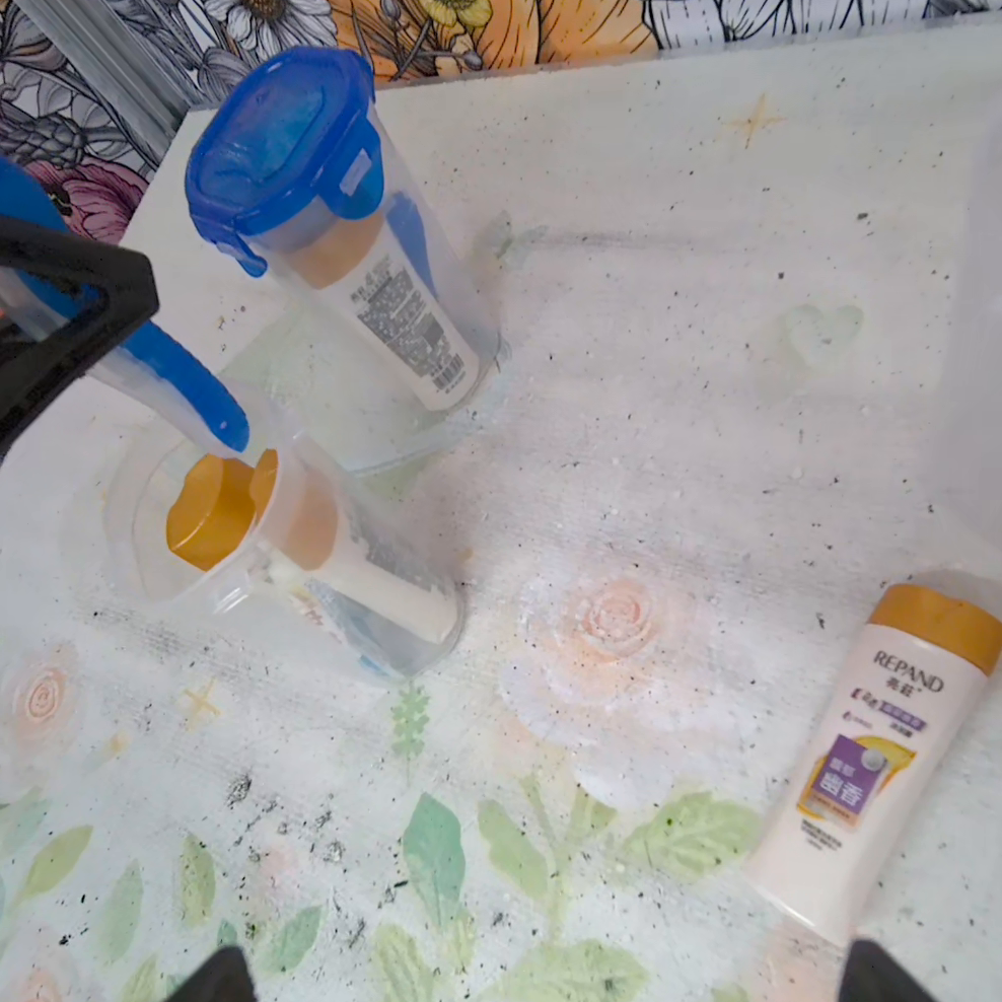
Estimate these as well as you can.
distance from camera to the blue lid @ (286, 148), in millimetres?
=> Around 263 mm
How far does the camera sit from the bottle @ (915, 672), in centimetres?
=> Around 23.8 cm
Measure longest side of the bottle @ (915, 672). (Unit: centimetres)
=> Around 11.6 cm
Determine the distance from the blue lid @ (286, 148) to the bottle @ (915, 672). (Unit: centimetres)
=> Around 29.5 cm
